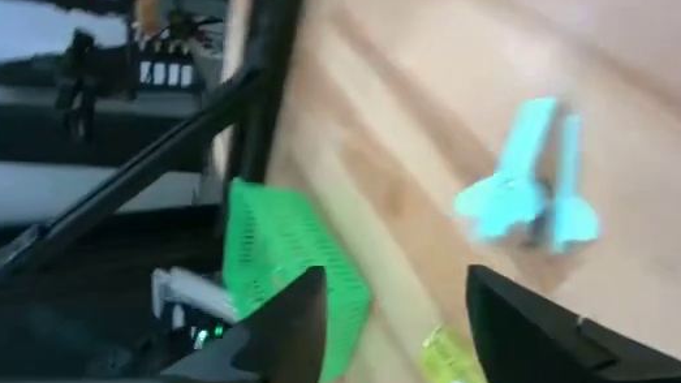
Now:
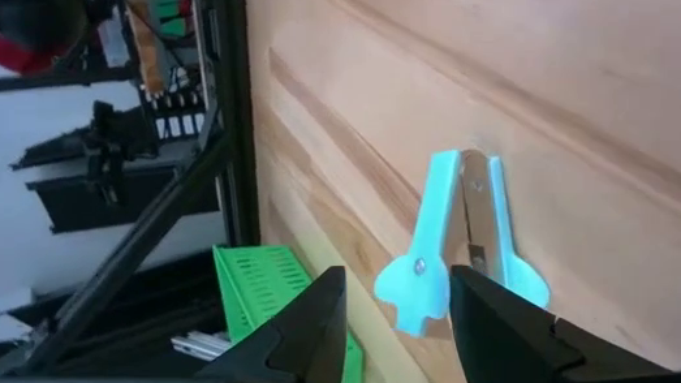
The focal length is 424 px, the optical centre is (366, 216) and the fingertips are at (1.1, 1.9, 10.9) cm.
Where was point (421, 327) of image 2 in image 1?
[505, 232]
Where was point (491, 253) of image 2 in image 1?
[554, 192]
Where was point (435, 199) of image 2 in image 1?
[526, 135]
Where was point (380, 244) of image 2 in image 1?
[424, 189]
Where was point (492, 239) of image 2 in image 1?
[556, 182]
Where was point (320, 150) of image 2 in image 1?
[372, 101]
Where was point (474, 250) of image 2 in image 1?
[546, 184]
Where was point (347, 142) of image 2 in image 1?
[408, 95]
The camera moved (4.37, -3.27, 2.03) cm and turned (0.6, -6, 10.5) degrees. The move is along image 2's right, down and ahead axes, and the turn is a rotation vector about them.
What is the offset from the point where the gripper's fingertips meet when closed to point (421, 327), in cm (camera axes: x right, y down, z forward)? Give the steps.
Same point in image 1: (505, 232)
Lens distortion: small
With the camera's turn undone = (505, 232) rotated by (-0.6, 6, -10.5) degrees = (557, 206)
Parallax in x = 557 − 421 = 136 px
Pixels from centre = 557 − 366 = 191 px
Depth = (focal length × move right − pixels from centre × move ahead) / parallax = (424 × 4.37 − 191 × 2.03) / 136 = (1852.88 − 387.73) / 136 = 1465.15 / 136 = 10.8 cm
Right of the camera = (x − centre x) × depth / focal length = (421 − 366) × 10.8 / 424 = 1.4 cm
Down from the camera = (y − centre y) × depth / focal length = (327 − 216) × 10.8 / 424 = 2.8 cm
From the fingertips = (right, down, depth) − fingertips = (1.4, 2.8, 10.8) − (1.1, 1.9, 10.9) = (0.3, 0.9, -0.1) cm
If I closed now, would that point be between the fingertips? yes
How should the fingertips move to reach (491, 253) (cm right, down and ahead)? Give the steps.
Same point in image 1: (554, 192)
Lens distortion: small
With the camera's turn undone = (554, 192) rotated by (-0.6, 6, -10.5) degrees = (602, 155)
Parallax in x = 602 − 491 = 111 px
Pixels from centre = 602 − 366 = 236 px
Depth = (focal length × move right − pixels from centre × move ahead) / parallax = (424 × 4.37 − 236 × 2.03) / 111 = (1852.88 − 479.08) / 111 = 1373.8 / 111 = 12.4 cm
Right of the camera = (x − centre x) × depth / focal length = (491 − 366) × 12.4 / 424 = 3.7 cm
Down from the camera = (y − centre y) × depth / focal length = (253 − 216) × 12.4 / 424 = 1.1 cm
From the fingertips = (right, down, depth) − fingertips = (3.7, 1.1, 12.4) − (1.1, 1.9, 10.9) = (2.6, -0.8, 1.5) cm
If I closed now, would that point be between the fingertips? no
